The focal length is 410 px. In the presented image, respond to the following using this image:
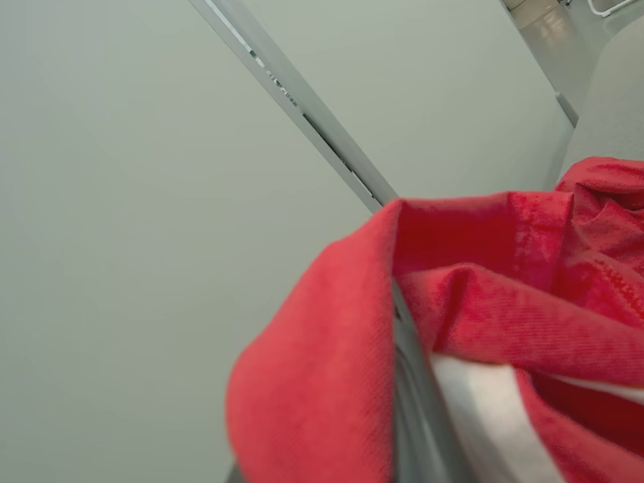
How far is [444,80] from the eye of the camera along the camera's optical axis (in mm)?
959

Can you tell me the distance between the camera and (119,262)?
1.573 ft

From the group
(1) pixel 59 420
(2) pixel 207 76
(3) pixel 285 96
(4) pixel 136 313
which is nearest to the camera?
(1) pixel 59 420

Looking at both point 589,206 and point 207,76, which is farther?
point 207,76

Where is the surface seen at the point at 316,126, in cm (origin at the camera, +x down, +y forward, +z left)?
(-20.4, 70.7, 0.8)

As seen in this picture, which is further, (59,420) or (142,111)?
(142,111)

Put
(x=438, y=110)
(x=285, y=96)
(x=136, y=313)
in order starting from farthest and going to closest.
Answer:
(x=438, y=110) > (x=285, y=96) > (x=136, y=313)

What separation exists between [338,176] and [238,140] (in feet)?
0.621

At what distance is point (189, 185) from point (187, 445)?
32.5cm

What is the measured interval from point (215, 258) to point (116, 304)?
0.132 m

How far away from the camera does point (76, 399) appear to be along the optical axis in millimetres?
431

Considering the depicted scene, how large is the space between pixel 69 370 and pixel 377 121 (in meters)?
0.643

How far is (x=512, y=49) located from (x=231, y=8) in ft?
3.035

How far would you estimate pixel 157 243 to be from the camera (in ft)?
1.670

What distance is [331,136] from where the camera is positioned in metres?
0.718

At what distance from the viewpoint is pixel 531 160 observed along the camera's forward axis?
1.103 m

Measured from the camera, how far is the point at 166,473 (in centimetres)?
46.9

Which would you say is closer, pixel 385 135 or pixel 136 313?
pixel 136 313

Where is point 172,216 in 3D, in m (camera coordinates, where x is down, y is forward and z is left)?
(-0.032, 0.524, 0.190)

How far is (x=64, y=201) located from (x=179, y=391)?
0.840 ft

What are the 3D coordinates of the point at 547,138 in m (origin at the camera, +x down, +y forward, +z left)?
(-0.307, 1.150, -0.672)

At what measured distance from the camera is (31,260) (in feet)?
1.405

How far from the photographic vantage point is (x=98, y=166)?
0.482 metres
